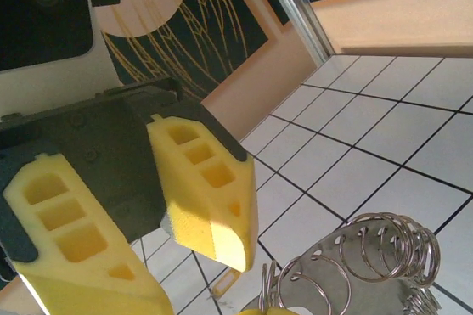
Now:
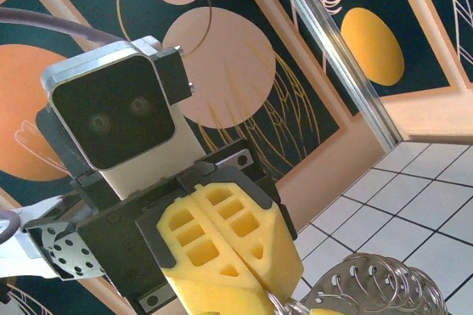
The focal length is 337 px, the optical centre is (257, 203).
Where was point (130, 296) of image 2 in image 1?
moved
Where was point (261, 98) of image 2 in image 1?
[176, 1]
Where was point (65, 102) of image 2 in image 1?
moved
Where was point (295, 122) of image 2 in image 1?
[217, 31]
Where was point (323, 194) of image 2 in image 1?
[253, 114]
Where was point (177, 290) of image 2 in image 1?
moved
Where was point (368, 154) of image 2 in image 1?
[299, 69]
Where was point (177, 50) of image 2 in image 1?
moved
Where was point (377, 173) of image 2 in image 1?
[307, 90]
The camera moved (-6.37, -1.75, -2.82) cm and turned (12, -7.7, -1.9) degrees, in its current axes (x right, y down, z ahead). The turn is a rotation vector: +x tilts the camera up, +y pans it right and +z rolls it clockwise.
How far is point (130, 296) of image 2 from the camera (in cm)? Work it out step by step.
Match in image 1: it moved, so can't triangulate
Depth by eye ≈ 17.5 cm
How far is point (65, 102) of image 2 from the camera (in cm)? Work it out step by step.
Match in image 1: it moved, so can't triangulate
Depth by eye ≈ 12.7 cm
